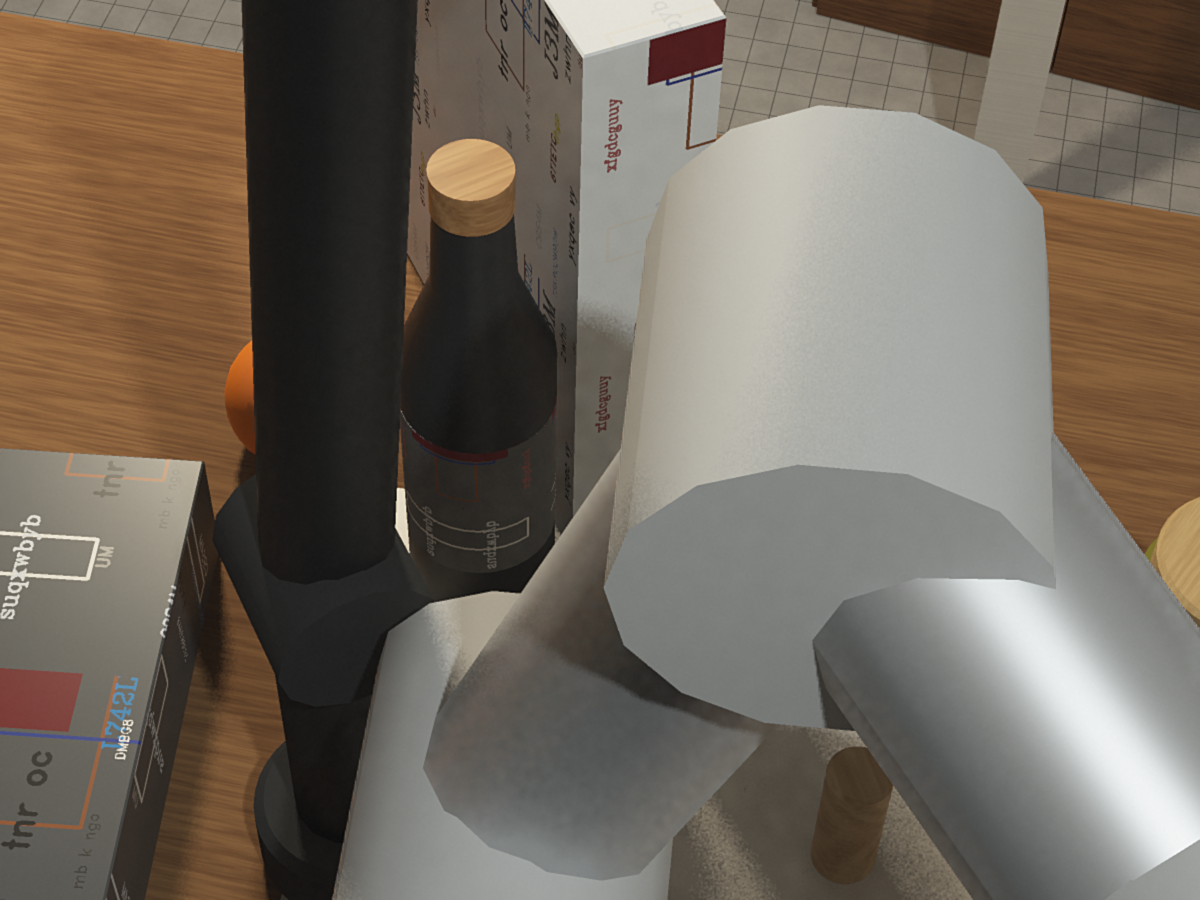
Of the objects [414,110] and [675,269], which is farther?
[414,110]

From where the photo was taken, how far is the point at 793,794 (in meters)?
0.881

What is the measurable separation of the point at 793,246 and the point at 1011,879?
142mm

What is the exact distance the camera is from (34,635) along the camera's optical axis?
33.47 inches

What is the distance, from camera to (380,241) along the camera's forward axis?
597 millimetres

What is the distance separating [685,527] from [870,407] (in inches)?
1.79

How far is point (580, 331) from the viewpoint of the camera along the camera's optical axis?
33.17 inches

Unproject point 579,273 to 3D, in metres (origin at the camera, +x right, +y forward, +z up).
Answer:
(-0.007, 0.818, 0.064)

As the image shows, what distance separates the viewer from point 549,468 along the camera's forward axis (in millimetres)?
873

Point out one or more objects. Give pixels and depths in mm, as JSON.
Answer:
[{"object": "bottle", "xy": [477, 390], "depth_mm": 814}]

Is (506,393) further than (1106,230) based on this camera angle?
No

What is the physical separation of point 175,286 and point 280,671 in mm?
383

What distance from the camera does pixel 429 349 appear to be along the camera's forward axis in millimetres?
812

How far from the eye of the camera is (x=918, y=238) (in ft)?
1.603

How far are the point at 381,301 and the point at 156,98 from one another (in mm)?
550

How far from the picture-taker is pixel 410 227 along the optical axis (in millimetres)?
1036

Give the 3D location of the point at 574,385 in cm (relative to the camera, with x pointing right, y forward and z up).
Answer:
(-1.0, 86.7, 2.5)

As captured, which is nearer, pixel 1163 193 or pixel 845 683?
pixel 845 683
